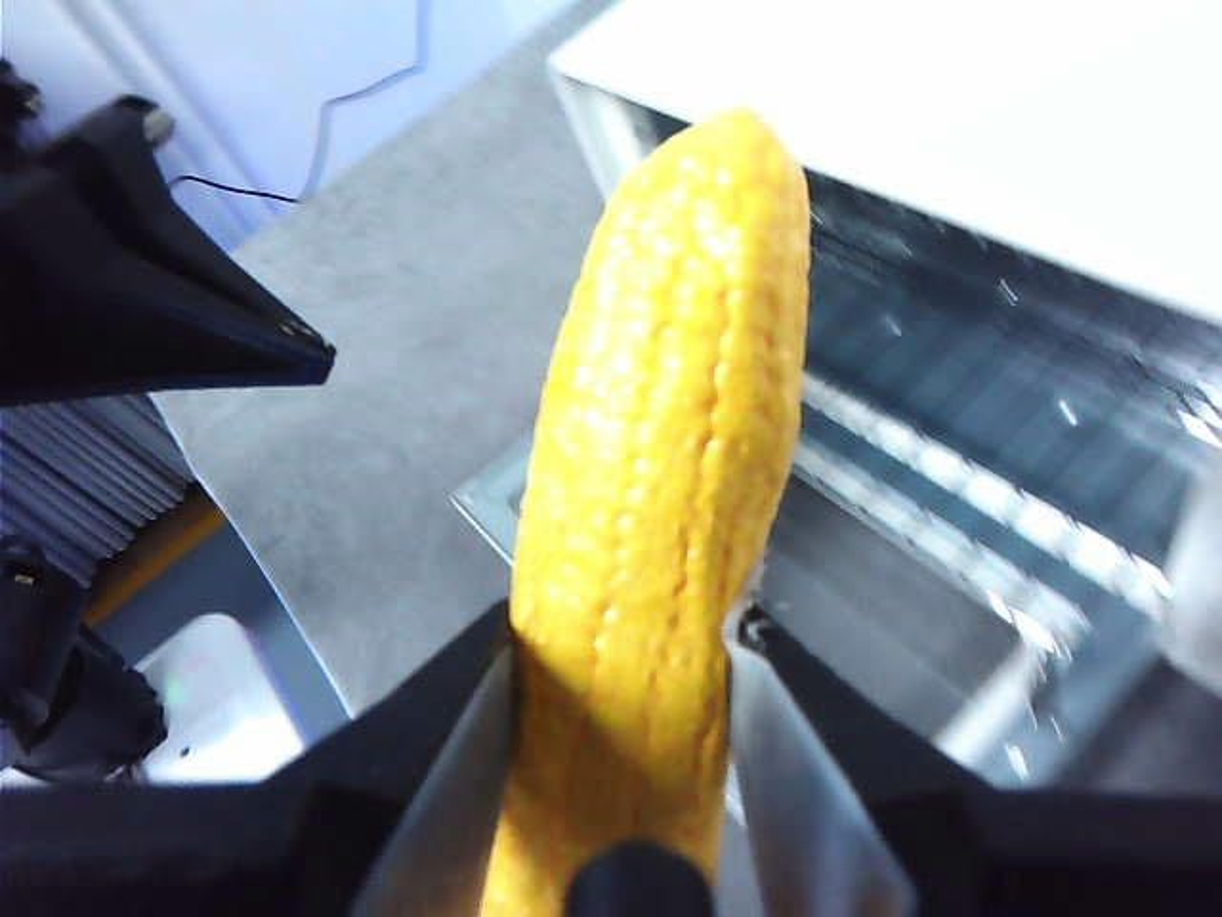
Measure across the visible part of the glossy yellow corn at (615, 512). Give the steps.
Real span ≈ 3.4 cm
Endpoints: (523, 495), (765, 542)
Span in the image = √((765 − 523)² + (542 − 495)²) = 247 px
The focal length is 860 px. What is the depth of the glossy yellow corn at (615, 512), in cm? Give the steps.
Distance = focal length × real span / span in the image = 860 × 3.4 / 247 = 11.8 cm
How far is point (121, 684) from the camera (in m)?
0.463
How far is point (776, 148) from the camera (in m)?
0.118
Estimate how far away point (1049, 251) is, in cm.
24.6
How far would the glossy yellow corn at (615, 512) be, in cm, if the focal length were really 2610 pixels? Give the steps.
Distance = focal length × real span / span in the image = 2610 × 3.4 / 247 = 35.9 cm
